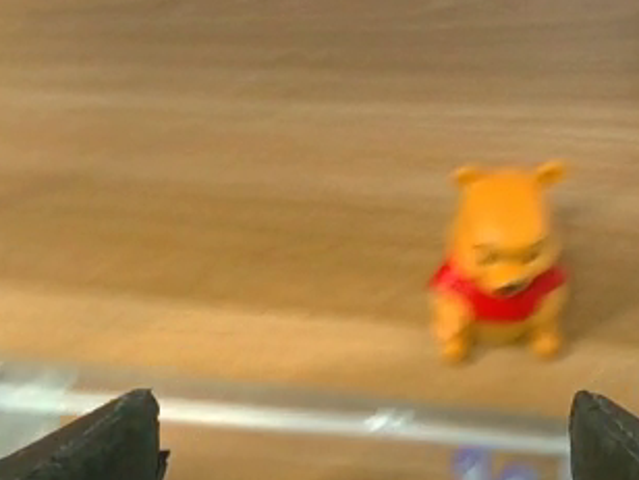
The depth of the surface at column 320, row 173 is 25.1 cm.
In the real scene, the surface at column 627, row 237 and the surface at column 386, row 192 are separated by 7.0 cm, point to point.
The distance between the lens and the surface at column 276, row 449 is 45.3 cm.
In this image, the depth of the surface at column 3, row 67 is roughly 30.4 cm.
